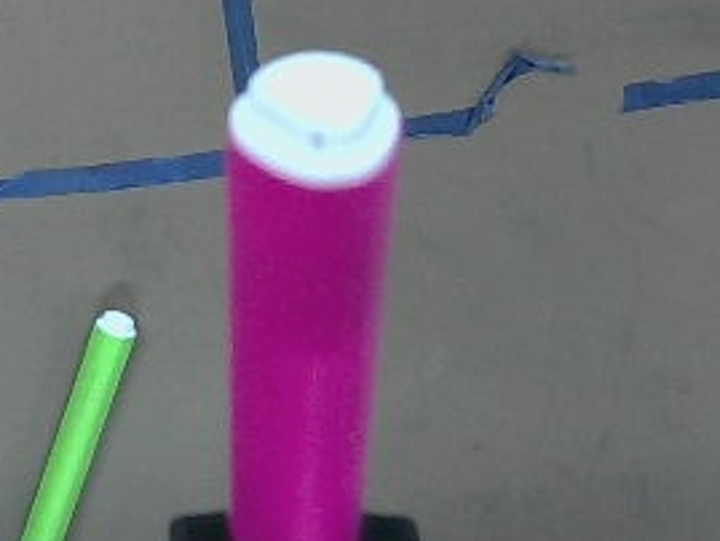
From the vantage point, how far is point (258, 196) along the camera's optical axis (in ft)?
0.37

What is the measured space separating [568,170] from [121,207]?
0.546 ft

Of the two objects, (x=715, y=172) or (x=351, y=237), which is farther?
(x=715, y=172)

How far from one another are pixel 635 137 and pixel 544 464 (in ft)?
0.43

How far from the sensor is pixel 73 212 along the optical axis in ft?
1.48

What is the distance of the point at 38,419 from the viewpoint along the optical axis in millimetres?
470

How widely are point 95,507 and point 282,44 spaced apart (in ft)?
0.63

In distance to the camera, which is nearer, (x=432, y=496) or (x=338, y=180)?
(x=338, y=180)

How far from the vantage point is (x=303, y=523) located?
140 millimetres

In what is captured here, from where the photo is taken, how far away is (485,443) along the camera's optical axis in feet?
1.62

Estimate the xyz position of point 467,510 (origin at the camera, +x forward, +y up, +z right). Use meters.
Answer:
(0.499, -0.092, 0.040)

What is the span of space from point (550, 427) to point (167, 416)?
0.15 metres

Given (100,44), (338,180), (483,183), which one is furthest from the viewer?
(483,183)

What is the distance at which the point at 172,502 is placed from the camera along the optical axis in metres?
0.48

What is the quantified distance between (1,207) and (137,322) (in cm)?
6.7

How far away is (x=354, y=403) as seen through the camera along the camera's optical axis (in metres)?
0.13

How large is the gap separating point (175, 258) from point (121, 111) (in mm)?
59

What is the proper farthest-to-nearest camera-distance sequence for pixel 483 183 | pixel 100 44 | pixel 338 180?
1. pixel 483 183
2. pixel 100 44
3. pixel 338 180

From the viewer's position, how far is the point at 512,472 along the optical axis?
1.633 feet

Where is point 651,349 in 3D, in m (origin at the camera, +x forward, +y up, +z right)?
(0.492, -0.029, 0.109)

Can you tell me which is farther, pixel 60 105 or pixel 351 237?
pixel 60 105

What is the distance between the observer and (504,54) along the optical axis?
0.46 meters

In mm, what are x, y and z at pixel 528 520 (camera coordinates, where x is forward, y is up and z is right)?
(503, -96, 64)
